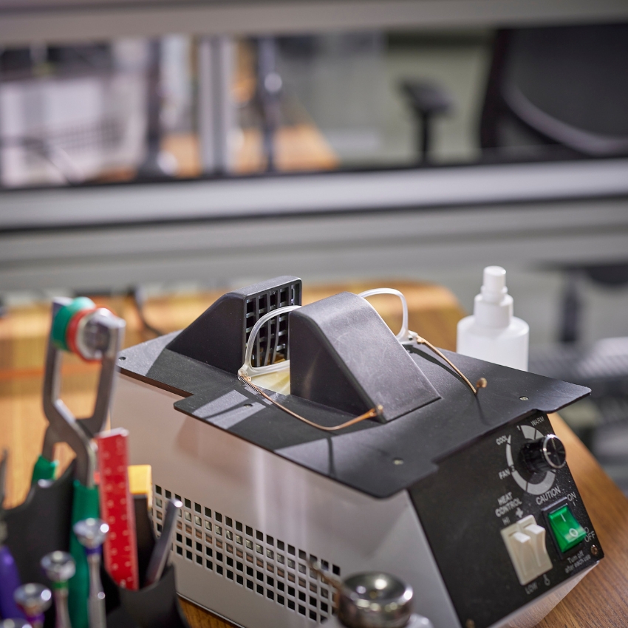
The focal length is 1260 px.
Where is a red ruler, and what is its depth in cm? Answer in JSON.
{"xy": [118, 508], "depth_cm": 80.4}
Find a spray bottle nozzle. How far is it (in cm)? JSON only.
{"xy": [494, 284], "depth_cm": 109.3}
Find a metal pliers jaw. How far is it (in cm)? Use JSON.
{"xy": [59, 408], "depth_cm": 81.2}
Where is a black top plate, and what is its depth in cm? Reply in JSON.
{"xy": [366, 439], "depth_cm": 85.8}
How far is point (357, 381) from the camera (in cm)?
88.5
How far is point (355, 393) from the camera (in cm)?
88.9
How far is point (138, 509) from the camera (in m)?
0.84
